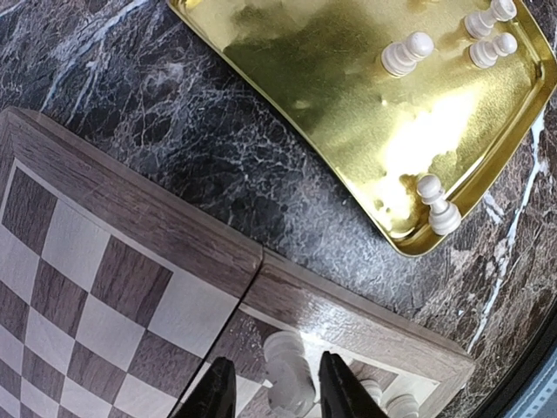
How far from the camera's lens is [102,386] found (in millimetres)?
117

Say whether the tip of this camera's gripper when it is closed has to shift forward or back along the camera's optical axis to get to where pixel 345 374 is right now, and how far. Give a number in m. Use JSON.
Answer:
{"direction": "back", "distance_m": 0.017}

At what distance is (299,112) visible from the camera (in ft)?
0.41

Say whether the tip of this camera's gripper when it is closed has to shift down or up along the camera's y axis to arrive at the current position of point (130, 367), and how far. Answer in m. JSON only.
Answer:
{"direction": "down", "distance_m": 0.020}

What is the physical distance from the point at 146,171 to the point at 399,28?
0.462 feet

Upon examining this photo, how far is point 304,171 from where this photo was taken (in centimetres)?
13.2

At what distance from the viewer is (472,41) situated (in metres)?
0.12

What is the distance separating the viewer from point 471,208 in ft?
0.40

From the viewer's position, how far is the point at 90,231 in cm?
10.6

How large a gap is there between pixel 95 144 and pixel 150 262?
67mm

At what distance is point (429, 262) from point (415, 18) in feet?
0.42

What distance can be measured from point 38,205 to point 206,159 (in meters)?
0.08

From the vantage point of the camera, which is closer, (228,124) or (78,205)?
(78,205)

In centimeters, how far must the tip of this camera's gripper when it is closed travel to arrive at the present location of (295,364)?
0.6

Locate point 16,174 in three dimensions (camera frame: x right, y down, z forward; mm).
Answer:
(-116, -16, 101)

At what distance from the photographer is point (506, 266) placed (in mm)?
146

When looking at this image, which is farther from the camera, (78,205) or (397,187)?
(397,187)

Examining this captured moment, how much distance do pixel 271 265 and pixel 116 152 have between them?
0.09 meters

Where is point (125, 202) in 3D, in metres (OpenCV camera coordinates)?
(-0.055, -0.003, 0.105)

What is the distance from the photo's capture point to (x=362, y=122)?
0.13 m

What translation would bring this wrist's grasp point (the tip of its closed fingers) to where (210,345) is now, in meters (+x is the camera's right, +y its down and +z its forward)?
(-0.028, 0.002, 0.022)

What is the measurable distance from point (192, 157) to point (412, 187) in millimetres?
103

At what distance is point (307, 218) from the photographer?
13.5 centimetres

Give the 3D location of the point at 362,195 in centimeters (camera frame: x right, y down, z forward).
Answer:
(4.2, -0.7, 13.2)
